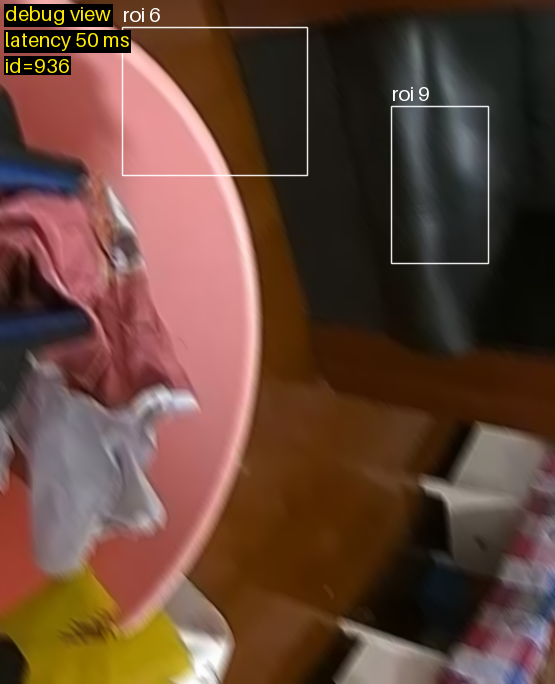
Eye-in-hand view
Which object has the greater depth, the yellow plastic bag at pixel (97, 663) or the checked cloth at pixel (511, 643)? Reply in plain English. In terms of distance to the camera, between the yellow plastic bag at pixel (97, 663) and the checked cloth at pixel (511, 643) the larger belongs to the checked cloth.
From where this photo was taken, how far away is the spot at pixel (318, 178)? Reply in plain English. The spot at pixel (318, 178) appears at a camera distance of 39.5 inches.
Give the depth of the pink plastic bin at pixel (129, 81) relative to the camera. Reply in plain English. Looking through the camera, the pink plastic bin at pixel (129, 81) is about 7.5 inches away.
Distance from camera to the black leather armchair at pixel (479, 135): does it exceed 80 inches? No.
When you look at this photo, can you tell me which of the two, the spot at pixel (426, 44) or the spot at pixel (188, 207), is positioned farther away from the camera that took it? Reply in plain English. Between the spot at pixel (188, 207) and the spot at pixel (426, 44), the one that lies farther from the camera is the spot at pixel (426, 44).
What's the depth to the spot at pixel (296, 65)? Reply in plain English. The range from the camera to the spot at pixel (296, 65) is 35.1 inches.
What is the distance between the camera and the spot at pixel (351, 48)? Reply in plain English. The z-distance from the camera to the spot at pixel (351, 48) is 31.7 inches.
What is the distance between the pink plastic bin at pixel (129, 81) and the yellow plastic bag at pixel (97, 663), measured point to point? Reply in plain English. The 3D distance between the pink plastic bin at pixel (129, 81) and the yellow plastic bag at pixel (97, 663) comes to 6.7 inches.
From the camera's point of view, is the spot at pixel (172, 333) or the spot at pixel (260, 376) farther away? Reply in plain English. As for the spot at pixel (260, 376) and the spot at pixel (172, 333), the farther away is the spot at pixel (260, 376).
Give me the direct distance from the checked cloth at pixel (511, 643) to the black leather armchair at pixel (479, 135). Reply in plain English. A straight line from the checked cloth at pixel (511, 643) to the black leather armchair at pixel (479, 135) would be 47.4 inches long.
